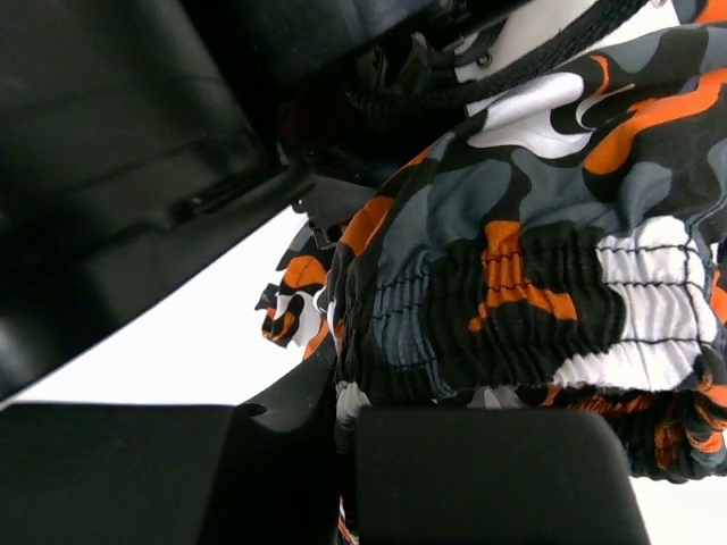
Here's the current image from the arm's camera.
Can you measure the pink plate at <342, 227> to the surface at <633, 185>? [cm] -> pink plate not visible
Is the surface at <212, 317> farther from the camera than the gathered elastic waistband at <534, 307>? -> yes
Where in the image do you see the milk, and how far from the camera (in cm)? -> not in frame
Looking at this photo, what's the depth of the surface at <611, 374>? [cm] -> 7.5 cm
